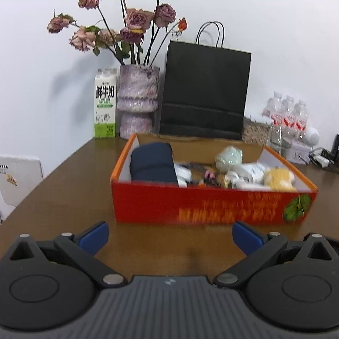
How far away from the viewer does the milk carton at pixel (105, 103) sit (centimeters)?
About 58.6 centimeters.
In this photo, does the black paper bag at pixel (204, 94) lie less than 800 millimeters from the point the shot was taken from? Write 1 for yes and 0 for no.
1
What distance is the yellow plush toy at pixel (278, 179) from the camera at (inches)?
About 12.1 inches.
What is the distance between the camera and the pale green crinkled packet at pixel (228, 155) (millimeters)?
About 423 millimeters.
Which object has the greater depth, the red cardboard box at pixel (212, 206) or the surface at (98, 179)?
The surface at (98, 179).
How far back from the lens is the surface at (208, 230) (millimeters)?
About 271 millimeters.
